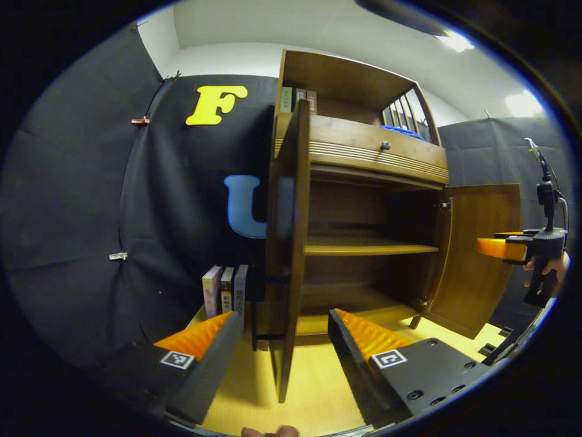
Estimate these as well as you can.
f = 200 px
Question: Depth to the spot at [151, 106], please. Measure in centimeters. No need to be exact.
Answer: That's 65 centimeters.

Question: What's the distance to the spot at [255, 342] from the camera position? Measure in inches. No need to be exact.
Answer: That's 20 inches.

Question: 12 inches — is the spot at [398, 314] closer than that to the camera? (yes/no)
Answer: no

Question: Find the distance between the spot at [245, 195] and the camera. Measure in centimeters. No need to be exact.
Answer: Roughly 81 centimeters.

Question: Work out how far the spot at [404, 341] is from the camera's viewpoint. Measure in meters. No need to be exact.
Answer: Estimated at 0.07 meters.

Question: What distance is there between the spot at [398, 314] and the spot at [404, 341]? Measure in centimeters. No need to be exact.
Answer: roughly 66 centimeters

